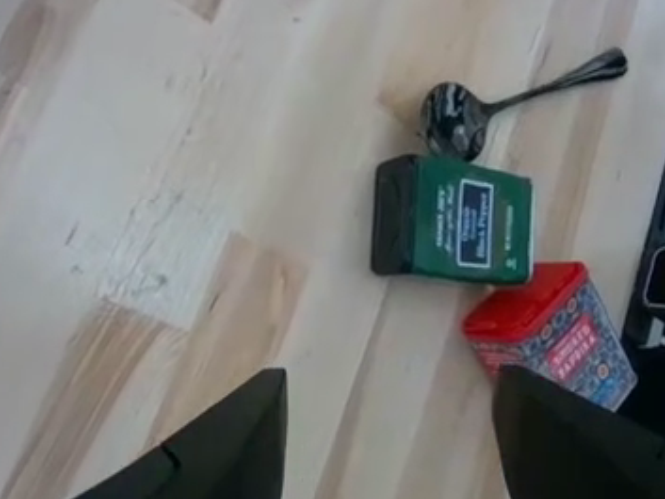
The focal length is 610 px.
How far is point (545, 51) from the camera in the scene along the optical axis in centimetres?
37.9

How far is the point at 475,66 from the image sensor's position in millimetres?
351

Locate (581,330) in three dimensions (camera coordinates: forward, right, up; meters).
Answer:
(0.317, 0.131, -0.043)

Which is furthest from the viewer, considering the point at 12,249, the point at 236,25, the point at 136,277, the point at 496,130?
the point at 496,130

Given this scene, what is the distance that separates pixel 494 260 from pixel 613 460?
0.814 ft

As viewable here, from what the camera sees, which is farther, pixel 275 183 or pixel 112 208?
pixel 275 183

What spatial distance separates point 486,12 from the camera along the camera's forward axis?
358 millimetres

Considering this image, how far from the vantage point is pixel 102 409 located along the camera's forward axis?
0.243 meters

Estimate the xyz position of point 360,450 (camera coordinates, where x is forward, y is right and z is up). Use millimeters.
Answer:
(300, 14, -101)

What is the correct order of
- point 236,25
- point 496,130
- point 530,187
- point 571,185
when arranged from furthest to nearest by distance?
point 571,185
point 496,130
point 530,187
point 236,25

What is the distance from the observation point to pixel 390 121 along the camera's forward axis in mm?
320

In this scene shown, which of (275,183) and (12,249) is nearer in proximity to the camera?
(12,249)

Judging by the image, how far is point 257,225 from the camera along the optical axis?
0.919ft

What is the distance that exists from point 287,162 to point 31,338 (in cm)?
13.3

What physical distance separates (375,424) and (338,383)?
3.2 cm

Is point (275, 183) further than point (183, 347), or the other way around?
point (275, 183)

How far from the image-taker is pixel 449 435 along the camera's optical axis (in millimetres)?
328

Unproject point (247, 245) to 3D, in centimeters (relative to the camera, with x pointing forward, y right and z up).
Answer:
(27.8, -3.8, 0.1)

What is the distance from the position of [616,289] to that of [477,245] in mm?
154

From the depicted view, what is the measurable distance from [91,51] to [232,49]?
61 millimetres

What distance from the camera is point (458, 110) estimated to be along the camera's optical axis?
32.3cm

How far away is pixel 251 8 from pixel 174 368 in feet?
0.544

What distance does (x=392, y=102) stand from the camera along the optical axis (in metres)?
0.321
